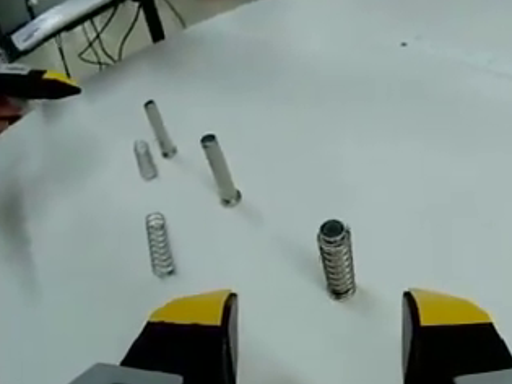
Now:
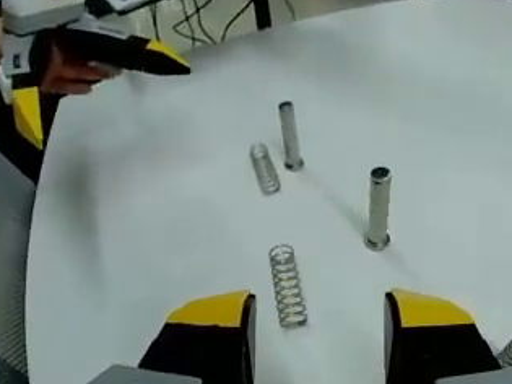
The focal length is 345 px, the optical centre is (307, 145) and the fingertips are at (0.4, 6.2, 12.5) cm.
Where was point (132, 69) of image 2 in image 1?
[35, 98]
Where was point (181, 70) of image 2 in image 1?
[72, 92]
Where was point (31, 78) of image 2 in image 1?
out of view
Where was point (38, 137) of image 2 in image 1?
out of view
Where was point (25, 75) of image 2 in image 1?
out of view
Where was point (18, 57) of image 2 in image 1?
out of view
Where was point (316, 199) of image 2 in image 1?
[187, 178]
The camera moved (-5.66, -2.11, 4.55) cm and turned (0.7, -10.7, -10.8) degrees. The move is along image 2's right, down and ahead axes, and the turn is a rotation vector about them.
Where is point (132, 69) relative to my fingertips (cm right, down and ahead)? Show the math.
Same point in image 1: (35, 98)
Lens distortion: too large to triangulate
Depth by eye ≈ 27.7 cm
Right of the camera ≈ -15.8 cm
Down from the camera ≈ -6.9 cm
From the fingertips = (right, down, depth) - fingertips = (-15.8, -6.9, 27.7) - (0.4, 6.2, 12.5) = (-16.2, -13.1, 15.2) cm
Between the fingers? no
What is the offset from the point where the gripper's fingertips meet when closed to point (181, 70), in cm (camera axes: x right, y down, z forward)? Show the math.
Same point in image 1: (72, 92)
Lens distortion: too large to triangulate
Depth by eye ≈ 28.6 cm
Right of the camera ≈ -11.2 cm
Down from the camera ≈ -6.6 cm
From the fingertips = (right, down, depth) - fingertips = (-11.2, -6.6, 28.6) - (0.4, 6.2, 12.5) = (-11.6, -12.8, 16.1) cm
Between the fingers? no
